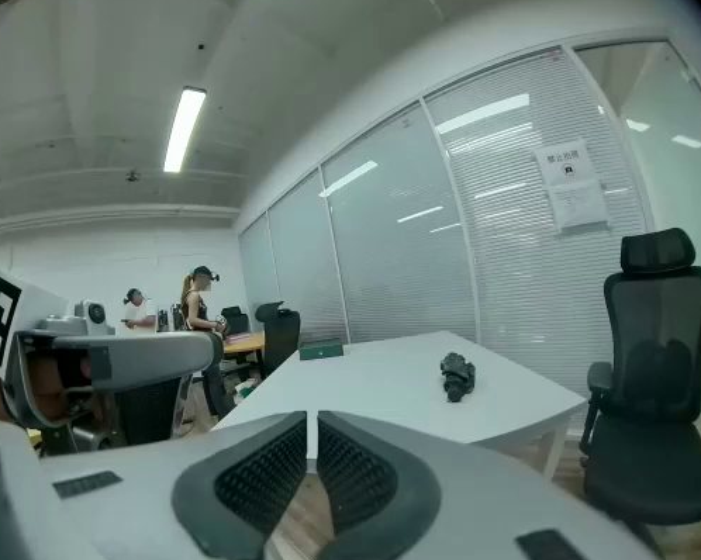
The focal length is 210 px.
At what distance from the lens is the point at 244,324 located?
2725 millimetres

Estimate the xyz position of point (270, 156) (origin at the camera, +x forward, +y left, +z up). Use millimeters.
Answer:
(2337, 933, 1547)

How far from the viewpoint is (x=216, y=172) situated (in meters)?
2.25

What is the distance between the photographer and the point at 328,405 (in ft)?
1.86

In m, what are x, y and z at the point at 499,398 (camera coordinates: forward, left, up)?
(0.453, -0.392, -0.292)

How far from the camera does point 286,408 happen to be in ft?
1.84

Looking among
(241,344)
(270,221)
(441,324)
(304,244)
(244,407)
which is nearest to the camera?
(244,407)

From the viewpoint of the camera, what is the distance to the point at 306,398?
623 millimetres

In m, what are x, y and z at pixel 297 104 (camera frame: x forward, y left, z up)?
(1.980, 0.514, 1.967)

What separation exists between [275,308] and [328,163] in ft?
4.54

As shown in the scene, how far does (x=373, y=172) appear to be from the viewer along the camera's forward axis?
157.4 cm

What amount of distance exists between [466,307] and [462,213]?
56.8 centimetres

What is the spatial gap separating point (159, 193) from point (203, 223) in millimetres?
781

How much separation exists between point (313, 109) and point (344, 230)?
1.37m

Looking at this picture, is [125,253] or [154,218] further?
[154,218]

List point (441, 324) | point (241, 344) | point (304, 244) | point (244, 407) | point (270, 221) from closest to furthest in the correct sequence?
point (244, 407) < point (441, 324) < point (241, 344) < point (304, 244) < point (270, 221)

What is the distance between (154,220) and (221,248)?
107.0 centimetres

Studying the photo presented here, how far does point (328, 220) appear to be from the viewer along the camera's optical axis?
74.10 inches

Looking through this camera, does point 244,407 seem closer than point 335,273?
Yes

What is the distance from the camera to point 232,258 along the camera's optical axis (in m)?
2.94

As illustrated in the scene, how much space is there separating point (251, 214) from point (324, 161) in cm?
141.5

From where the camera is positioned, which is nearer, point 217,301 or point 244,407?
point 244,407

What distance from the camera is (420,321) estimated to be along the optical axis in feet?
4.77
